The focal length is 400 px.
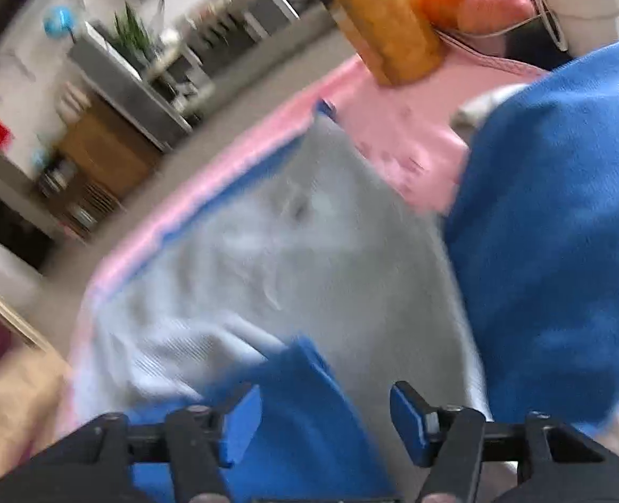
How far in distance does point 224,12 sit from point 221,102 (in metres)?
0.57

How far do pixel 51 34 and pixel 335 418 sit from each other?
257.1 cm

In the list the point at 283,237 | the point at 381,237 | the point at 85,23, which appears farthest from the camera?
the point at 85,23

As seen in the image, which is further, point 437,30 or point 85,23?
point 85,23

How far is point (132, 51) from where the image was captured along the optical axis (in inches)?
76.53

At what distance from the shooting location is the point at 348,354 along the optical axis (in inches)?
8.66

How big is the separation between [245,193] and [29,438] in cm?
45.3

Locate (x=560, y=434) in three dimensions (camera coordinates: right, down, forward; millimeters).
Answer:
(58, 41, 71)

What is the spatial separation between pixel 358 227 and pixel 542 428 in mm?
214

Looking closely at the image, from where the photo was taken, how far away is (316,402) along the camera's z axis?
8.03 inches

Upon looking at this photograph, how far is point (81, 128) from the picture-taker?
1942 mm

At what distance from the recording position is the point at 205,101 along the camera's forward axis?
7.279ft

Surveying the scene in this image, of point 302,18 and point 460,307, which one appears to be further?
point 302,18

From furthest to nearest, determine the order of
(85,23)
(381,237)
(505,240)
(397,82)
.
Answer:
(85,23) > (397,82) > (381,237) > (505,240)

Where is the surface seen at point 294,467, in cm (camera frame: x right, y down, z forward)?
(-0.9, 11.6, 19.4)

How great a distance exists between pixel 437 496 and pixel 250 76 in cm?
239.9

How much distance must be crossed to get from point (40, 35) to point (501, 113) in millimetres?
2695

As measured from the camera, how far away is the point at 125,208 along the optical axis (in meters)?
2.28

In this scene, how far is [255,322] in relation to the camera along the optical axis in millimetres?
286

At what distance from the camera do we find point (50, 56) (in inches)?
74.10

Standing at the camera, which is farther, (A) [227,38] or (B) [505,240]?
(A) [227,38]

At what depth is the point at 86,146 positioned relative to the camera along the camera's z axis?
201.9 cm

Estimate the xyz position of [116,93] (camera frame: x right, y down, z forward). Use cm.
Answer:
(-111.3, -93.9, 199.9)
